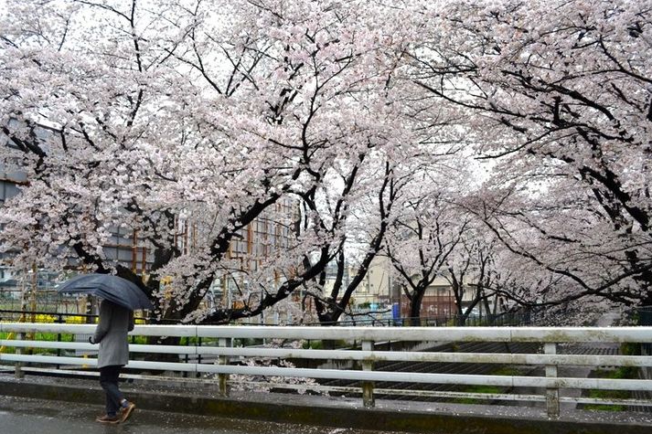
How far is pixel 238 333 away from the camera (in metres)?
6.97

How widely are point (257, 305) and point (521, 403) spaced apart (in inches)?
417

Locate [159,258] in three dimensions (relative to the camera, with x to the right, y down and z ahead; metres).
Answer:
(-4.20, 1.04, 14.37)

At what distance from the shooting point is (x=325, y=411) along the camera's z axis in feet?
21.1

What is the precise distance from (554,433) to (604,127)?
23.1 feet

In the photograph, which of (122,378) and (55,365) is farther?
(55,365)

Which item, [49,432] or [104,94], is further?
[104,94]

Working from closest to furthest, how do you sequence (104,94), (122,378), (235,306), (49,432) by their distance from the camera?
1. (49,432)
2. (122,378)
3. (104,94)
4. (235,306)

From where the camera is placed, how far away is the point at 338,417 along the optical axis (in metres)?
6.35

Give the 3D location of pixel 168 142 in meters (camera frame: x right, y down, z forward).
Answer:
(-3.91, -1.84, 14.20)

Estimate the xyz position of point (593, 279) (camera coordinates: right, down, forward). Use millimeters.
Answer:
(8864, 2065, 18646)

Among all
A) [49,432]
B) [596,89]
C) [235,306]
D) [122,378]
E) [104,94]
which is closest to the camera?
[49,432]

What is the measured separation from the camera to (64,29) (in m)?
14.1

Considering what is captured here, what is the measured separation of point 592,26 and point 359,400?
7.05 meters

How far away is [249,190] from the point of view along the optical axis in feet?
41.6

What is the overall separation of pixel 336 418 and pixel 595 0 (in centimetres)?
747

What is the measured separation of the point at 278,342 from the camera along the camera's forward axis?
14.2 metres

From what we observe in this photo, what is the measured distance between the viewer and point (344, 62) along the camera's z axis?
40.3 ft

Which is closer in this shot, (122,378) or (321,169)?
(122,378)

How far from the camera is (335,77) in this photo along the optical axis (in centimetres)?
1190

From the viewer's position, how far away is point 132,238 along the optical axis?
59.9 feet

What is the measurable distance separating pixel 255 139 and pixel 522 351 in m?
24.9

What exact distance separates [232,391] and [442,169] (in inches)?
514
